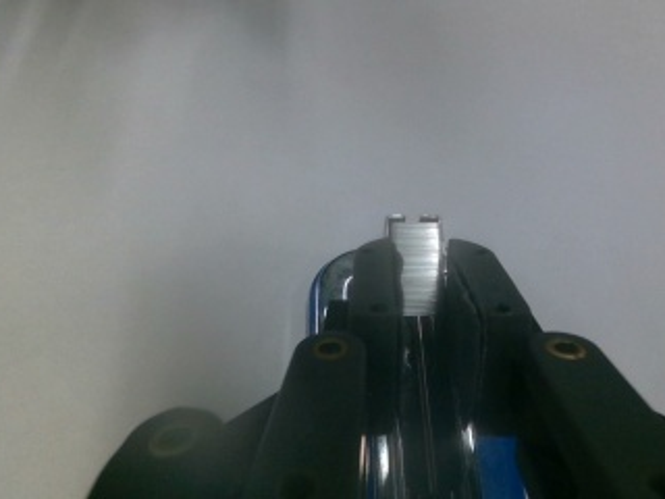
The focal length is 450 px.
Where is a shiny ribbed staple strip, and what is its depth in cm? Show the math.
Pixel: (414, 235)
Endpoints: (414, 223), (414, 314)
Apparent size = 314 - 223 = 91 px
Physical size: about 1.9 cm
Distance from the camera = focal length * physical size / apparent size = 450 * 1.9 / 91 = 9.4 cm
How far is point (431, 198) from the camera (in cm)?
17.1
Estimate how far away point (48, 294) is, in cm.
14.6
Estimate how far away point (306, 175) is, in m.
0.175
